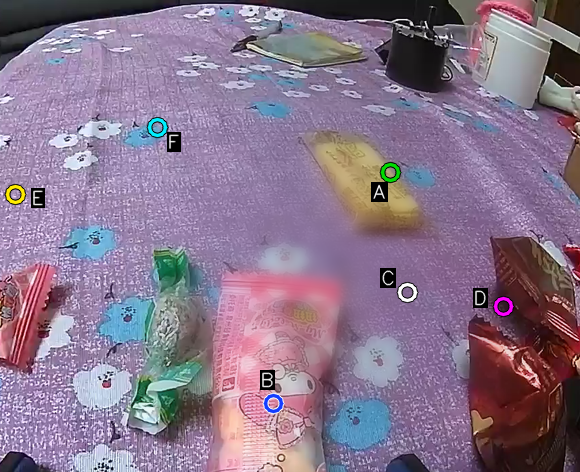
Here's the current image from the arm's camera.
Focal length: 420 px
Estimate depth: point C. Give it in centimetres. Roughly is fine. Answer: around 17 centimeters
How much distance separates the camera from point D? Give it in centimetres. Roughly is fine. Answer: around 17 centimeters
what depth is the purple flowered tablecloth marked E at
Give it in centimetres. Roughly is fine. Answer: around 18 centimeters
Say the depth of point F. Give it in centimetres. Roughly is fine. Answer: around 24 centimeters
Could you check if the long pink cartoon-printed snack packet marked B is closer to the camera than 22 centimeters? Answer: yes
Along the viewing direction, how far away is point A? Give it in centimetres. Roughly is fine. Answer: around 22 centimeters
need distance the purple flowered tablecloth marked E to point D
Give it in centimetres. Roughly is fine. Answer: around 24 centimeters
